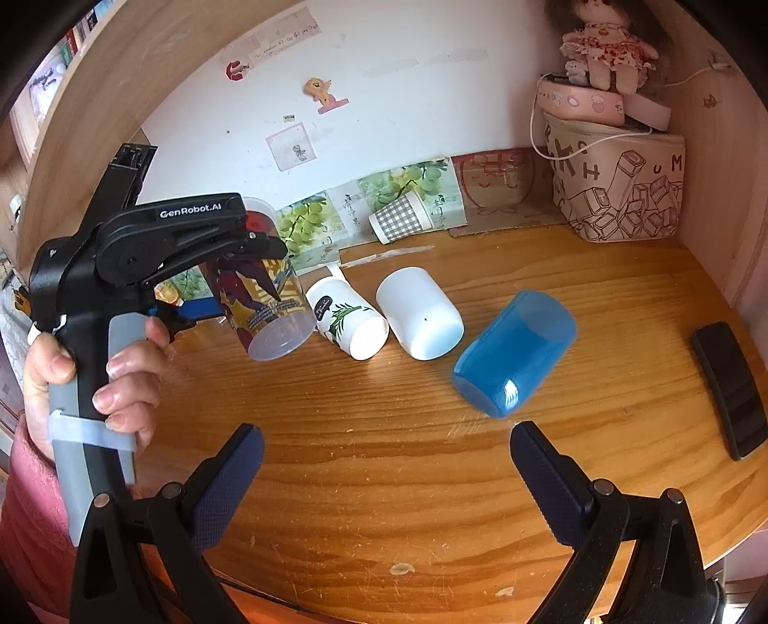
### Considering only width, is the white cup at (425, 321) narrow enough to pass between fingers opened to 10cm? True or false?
true

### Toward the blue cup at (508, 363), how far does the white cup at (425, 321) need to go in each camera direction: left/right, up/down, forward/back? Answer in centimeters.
right by 5.5cm, down by 3.3cm, back by 5.6cm

